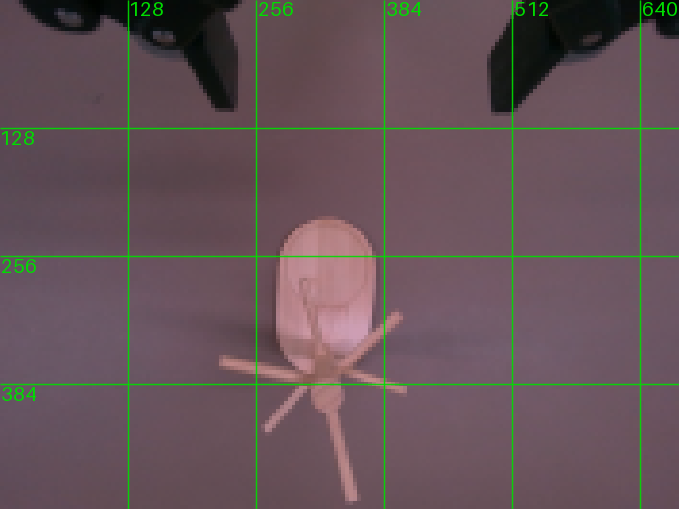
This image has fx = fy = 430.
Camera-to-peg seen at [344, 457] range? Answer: 35 centimeters.
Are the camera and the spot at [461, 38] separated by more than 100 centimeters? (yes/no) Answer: No.
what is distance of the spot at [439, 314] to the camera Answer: 62 centimeters.
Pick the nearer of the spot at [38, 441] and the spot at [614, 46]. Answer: The spot at [38, 441].
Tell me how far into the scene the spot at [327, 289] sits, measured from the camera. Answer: 61 centimeters.
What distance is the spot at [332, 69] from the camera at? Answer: 66 centimeters.
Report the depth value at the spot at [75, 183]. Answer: 62 centimeters.
